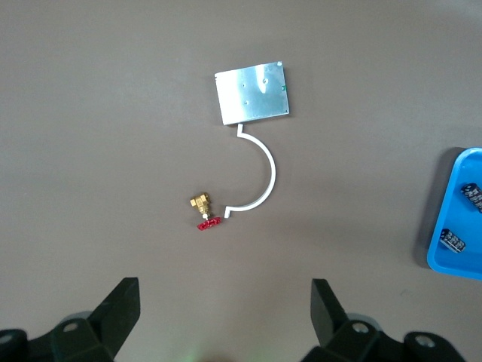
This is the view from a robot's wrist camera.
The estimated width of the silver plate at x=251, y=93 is 12.8 centimetres.
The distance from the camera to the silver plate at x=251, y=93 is 56.0 centimetres.
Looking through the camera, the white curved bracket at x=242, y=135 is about 59.2 centimetres away.
